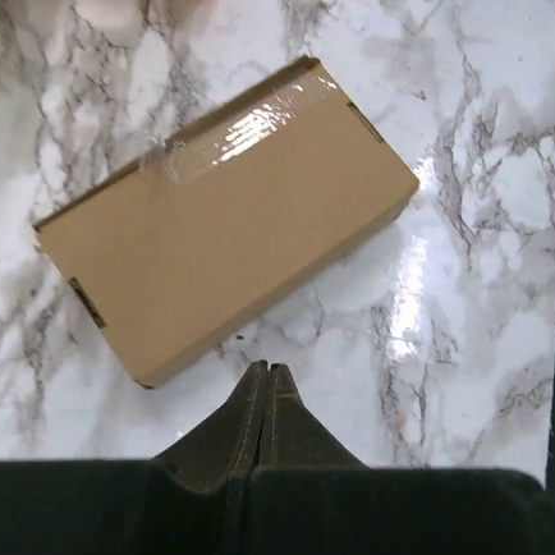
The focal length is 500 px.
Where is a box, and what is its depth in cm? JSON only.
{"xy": [178, 250], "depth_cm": 25.1}
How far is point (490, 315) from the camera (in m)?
0.310
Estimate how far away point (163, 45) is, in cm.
33.6
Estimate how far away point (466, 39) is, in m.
0.355
